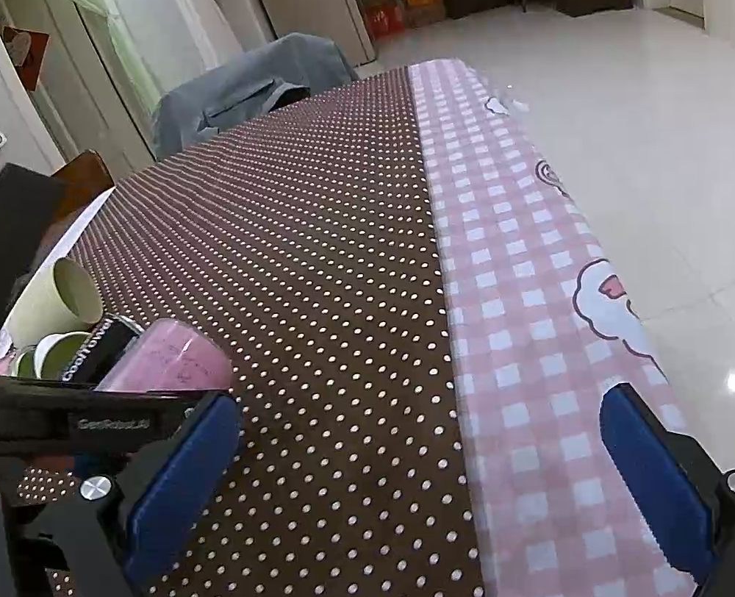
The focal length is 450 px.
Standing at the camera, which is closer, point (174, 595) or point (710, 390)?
point (174, 595)

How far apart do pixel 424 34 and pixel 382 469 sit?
4258 millimetres

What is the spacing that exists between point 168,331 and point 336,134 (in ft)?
1.23

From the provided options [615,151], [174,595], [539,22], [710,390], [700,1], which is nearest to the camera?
[174,595]

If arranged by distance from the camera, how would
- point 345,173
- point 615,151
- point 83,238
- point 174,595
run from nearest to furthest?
point 174,595, point 345,173, point 83,238, point 615,151

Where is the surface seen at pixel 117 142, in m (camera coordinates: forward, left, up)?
(2.139, 1.415, 0.824)

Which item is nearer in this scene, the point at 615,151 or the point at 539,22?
the point at 615,151

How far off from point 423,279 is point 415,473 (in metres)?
0.13

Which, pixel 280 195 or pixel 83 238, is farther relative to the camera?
pixel 83 238

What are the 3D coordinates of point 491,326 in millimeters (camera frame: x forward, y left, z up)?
(243, -68, -16)

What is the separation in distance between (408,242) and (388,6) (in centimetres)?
454.7

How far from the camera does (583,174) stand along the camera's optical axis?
1.44 meters

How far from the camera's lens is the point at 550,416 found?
19.3 cm

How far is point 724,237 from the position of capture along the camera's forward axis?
3.299ft

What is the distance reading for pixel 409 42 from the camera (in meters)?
3.57

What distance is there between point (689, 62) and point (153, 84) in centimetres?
293.3

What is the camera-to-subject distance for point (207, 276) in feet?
1.29

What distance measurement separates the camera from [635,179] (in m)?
1.32

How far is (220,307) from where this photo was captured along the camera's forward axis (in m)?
0.35

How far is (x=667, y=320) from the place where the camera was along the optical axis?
937mm

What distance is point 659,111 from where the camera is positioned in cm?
154.7

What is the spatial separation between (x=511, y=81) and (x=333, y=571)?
2547 millimetres

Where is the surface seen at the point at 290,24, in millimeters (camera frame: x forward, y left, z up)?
(3232, 694, 2234)
